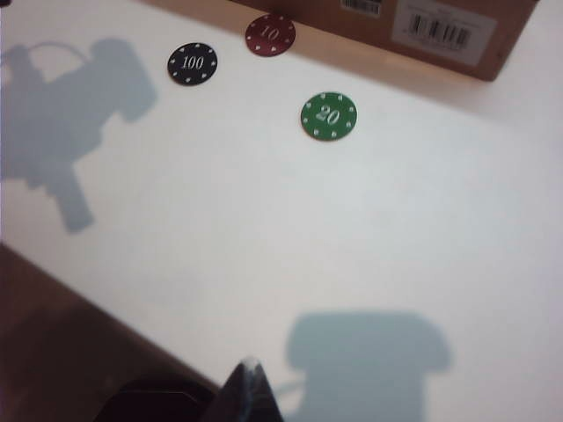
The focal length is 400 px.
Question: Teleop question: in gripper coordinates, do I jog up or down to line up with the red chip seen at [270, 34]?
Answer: up

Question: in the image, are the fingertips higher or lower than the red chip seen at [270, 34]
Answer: lower

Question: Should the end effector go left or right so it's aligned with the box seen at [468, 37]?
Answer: right

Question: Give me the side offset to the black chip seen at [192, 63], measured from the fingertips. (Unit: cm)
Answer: left 6.8 cm

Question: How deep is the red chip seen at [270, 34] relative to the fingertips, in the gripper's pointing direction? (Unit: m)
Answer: around 0.266 m

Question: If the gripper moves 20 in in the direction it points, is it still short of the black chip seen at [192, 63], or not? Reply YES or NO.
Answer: NO

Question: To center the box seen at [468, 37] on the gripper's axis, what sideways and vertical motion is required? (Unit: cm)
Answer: right 11.6 cm and up 4.3 cm

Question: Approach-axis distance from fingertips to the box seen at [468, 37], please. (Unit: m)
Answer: around 0.207 m

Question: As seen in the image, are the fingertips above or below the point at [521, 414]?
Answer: above

